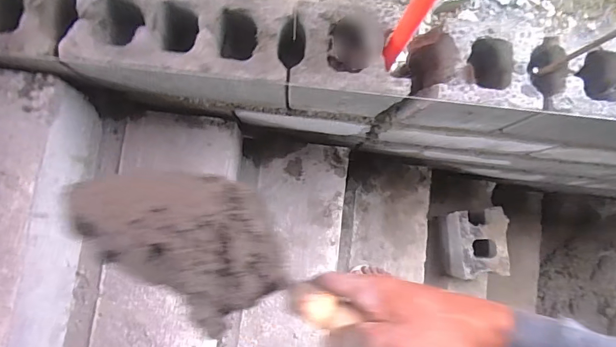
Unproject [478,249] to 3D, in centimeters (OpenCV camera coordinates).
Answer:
(59.6, 26.6, 141.1)

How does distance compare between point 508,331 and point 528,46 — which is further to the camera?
point 528,46

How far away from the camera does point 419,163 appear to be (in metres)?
1.382

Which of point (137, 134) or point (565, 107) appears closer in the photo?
point (565, 107)

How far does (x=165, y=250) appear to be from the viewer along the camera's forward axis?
1.085 feet

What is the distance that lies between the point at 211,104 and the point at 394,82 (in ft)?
1.369

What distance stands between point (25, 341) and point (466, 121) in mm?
968

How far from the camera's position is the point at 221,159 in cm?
95.9

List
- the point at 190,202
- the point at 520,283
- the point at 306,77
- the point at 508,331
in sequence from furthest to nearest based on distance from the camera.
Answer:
the point at 520,283 → the point at 306,77 → the point at 190,202 → the point at 508,331

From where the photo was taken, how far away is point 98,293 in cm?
89.9

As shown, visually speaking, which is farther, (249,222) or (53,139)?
(53,139)

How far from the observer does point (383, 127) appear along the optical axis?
0.978m

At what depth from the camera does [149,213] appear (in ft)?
1.143

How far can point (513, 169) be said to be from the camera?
141.6 centimetres

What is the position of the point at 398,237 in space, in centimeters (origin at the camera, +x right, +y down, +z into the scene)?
(30.9, 21.8, 136.8)

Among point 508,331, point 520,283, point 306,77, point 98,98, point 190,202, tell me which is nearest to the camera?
point 508,331

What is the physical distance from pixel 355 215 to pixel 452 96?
70.9cm

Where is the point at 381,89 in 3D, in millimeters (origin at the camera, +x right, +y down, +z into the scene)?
(131, -151, 715)

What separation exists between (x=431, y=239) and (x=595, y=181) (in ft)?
2.043

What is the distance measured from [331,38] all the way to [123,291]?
2.340ft

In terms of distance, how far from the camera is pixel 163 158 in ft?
3.121

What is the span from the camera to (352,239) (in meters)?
1.347

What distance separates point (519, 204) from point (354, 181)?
3.237 feet
